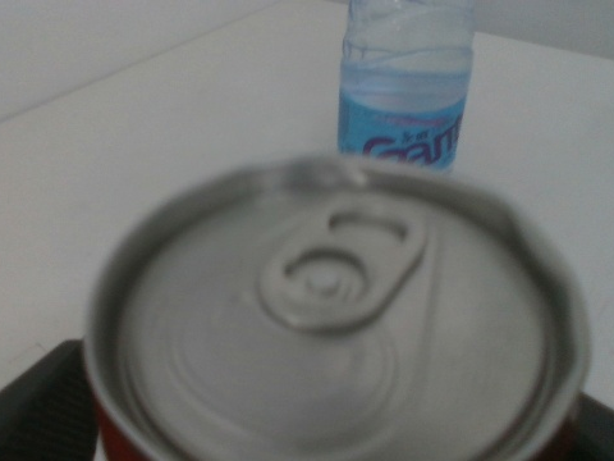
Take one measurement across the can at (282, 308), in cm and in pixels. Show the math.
True span ≈ 21.8 cm
Edges: (90, 308), (582, 308)
Span in the image = 582 - 90 = 492 px
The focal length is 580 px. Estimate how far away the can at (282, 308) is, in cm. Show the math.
Distance from the camera = focal length * true span / span in the image = 580 * 21.8 / 492 = 25.7 cm
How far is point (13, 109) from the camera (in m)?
0.44
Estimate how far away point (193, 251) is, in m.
0.28
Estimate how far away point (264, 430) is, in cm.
20.1
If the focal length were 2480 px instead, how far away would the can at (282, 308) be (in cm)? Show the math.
Distance from the camera = focal length * true span / span in the image = 2480 * 21.8 / 492 = 109.9 cm
